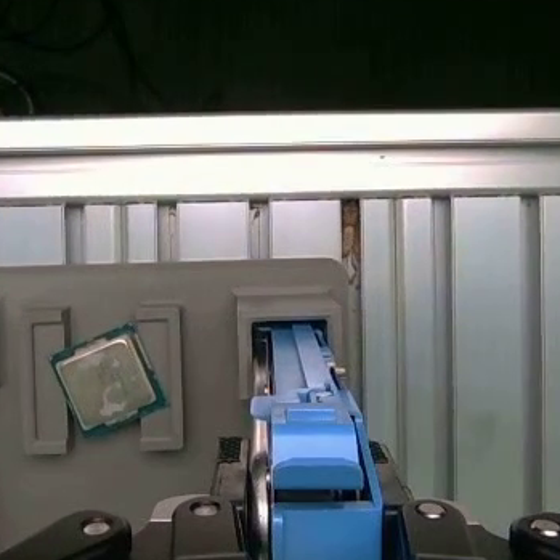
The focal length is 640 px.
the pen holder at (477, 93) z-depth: not in the image
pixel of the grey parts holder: (74, 297)
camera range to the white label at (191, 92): not in view
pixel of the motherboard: not visible
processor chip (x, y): (109, 382)
